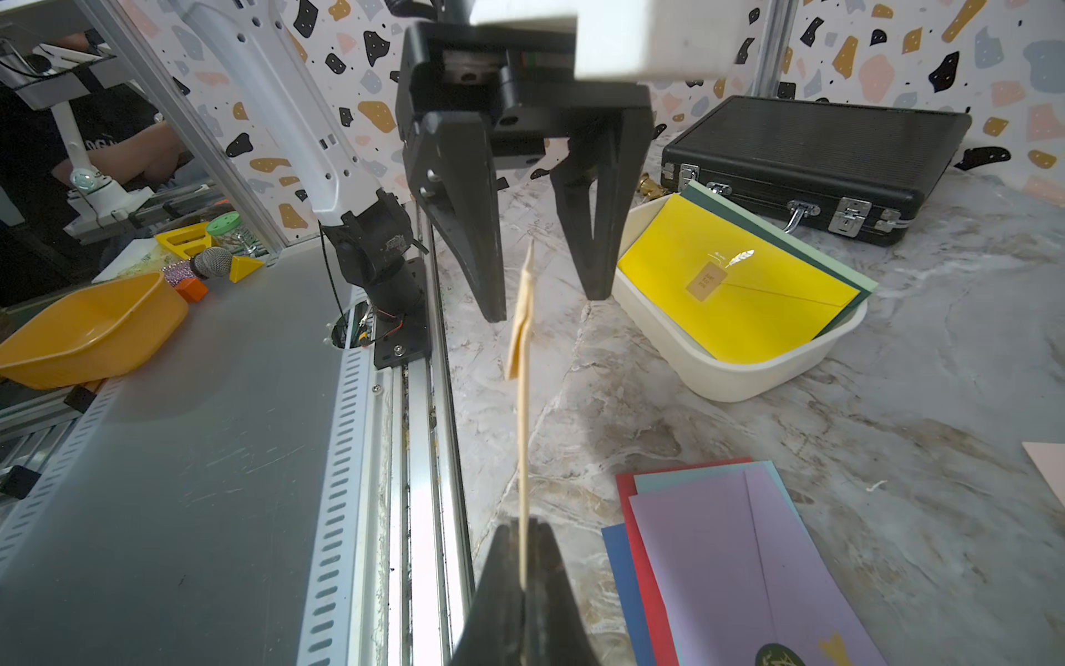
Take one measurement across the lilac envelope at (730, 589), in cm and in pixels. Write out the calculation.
Real size ≈ 10.9 cm
Opposite edges: (666, 610), (822, 561)
Size in pixels = sqrt((822 - 666)^2 + (610 - 561)^2) = 164 px
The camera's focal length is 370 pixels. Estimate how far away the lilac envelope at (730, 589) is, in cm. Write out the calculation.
Depth = focal length * real size / size in pixels = 370 * 10.9 / 164 = 24.6 cm
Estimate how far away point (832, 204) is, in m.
0.426
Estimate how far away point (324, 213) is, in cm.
39.0
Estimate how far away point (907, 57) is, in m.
0.530
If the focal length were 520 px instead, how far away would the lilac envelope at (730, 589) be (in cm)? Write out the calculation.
Depth = focal length * real size / size in pixels = 520 * 10.9 / 164 = 34.6 cm
